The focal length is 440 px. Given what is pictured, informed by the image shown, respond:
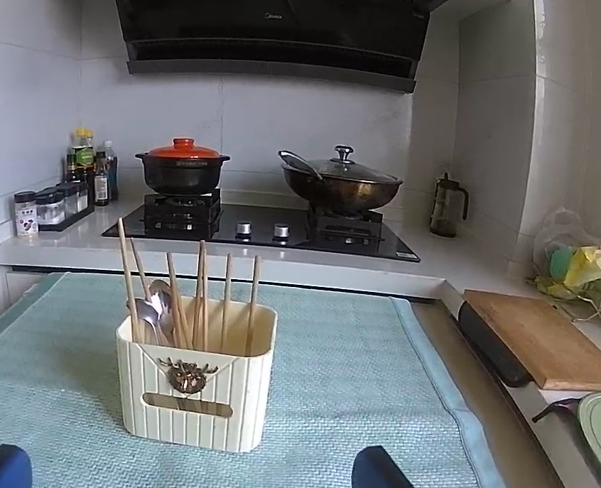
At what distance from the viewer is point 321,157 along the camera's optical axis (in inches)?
56.70

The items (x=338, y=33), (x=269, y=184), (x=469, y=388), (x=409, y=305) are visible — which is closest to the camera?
(x=469, y=388)

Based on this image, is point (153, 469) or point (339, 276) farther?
point (339, 276)

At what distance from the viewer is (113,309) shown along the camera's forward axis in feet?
2.408

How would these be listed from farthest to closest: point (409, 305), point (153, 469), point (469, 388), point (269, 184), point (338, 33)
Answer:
point (269, 184) > point (338, 33) > point (409, 305) > point (469, 388) > point (153, 469)

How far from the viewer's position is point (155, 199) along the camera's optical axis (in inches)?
43.98

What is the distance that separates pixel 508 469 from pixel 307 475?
0.271m

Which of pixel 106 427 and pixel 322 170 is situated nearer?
pixel 106 427

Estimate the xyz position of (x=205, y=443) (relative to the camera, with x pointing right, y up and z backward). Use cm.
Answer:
(-9.8, -21.6, -43.0)

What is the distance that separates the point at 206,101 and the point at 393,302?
2.927 feet

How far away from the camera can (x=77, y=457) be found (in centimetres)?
38.0

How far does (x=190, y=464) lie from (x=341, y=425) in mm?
194

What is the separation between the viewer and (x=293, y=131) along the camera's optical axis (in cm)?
141.2

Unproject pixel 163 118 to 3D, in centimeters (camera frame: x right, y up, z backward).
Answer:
(-43.2, 42.8, -136.5)

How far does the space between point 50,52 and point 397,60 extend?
3.371 ft

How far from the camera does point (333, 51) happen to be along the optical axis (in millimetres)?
1239

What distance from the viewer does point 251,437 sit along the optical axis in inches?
17.08

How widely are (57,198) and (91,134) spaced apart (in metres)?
0.401

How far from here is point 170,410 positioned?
1.372 feet

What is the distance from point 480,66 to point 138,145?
1141 millimetres

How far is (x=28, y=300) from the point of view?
720 millimetres

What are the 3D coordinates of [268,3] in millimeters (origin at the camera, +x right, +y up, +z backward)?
(-48, 689, -1117)

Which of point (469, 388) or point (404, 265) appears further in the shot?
point (404, 265)
